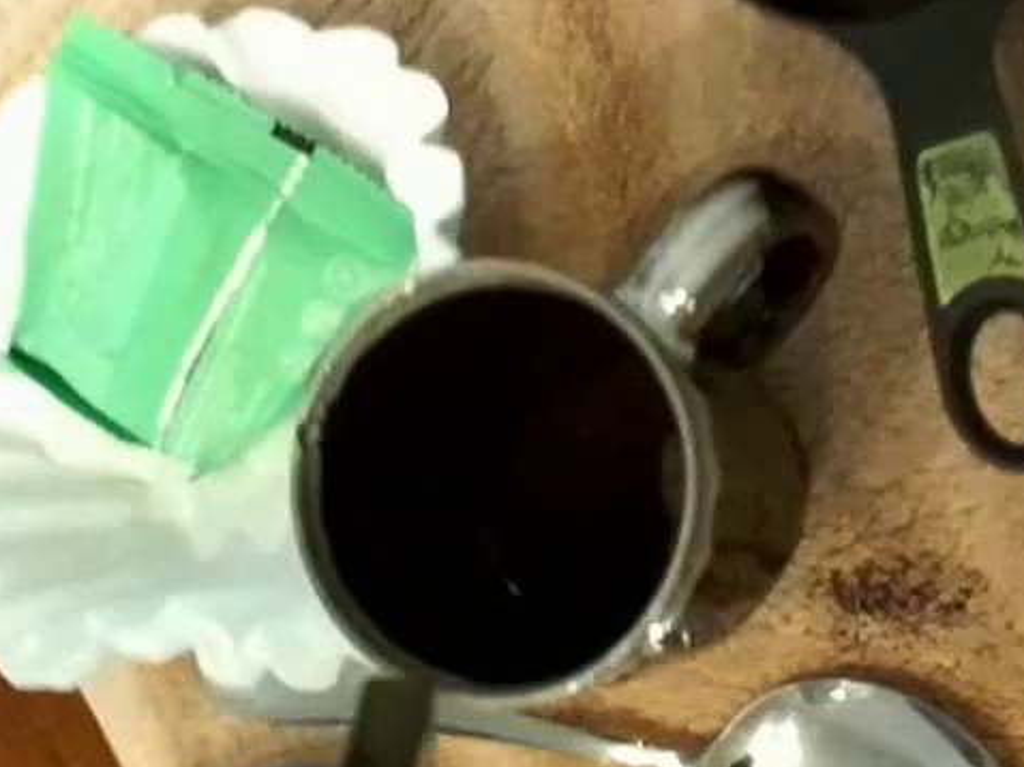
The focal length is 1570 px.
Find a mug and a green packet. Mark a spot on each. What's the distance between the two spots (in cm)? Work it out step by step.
Mug: at (547, 440), depth: about 29.5 cm
Green packet: at (223, 243), depth: about 33.8 cm
Gap in the image plane: about 8.3 cm
Depth gap = 33.8 - 29.5 = 4.3 cm
Straight-line distance = sqrt(gap in the image plane^2 + depth gap^2) = sqrt(8.3^2 + 4.3^2) = 9.3 cm
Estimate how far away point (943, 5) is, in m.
0.27
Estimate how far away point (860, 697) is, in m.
0.30
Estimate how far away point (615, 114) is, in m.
0.34
